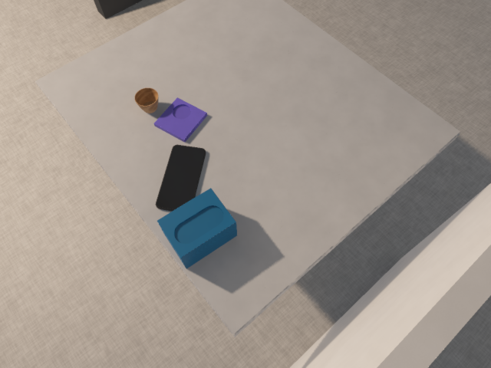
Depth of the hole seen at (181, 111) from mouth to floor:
4 millimeters
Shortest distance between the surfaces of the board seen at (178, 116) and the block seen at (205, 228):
151 millimeters
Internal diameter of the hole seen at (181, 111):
39 millimeters
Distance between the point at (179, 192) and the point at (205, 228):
122 millimeters
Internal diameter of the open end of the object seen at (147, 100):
47 millimeters
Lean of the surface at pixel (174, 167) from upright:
90°
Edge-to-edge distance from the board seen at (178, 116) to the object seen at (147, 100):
19 millimeters
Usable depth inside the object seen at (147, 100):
32 millimeters
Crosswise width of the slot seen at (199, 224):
39 millimeters
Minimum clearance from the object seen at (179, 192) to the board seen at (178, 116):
11 millimeters
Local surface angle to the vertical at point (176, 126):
90°
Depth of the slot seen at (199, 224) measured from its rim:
4 millimeters
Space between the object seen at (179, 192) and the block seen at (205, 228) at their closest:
10 millimeters
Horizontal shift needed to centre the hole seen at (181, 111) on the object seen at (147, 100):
73 millimeters
